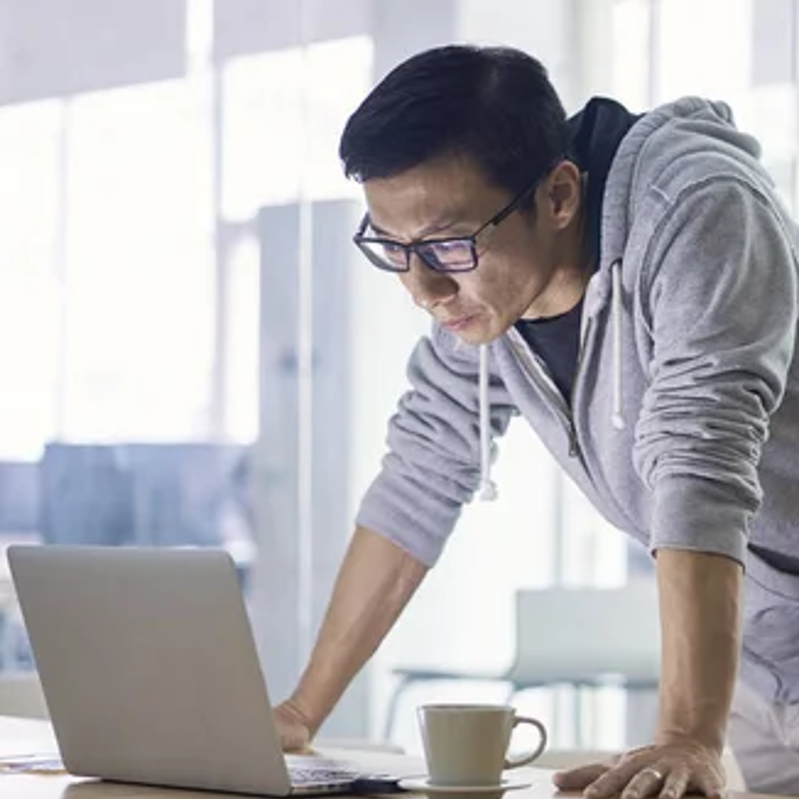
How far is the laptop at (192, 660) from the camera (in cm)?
279.5
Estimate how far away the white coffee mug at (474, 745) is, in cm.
271.4
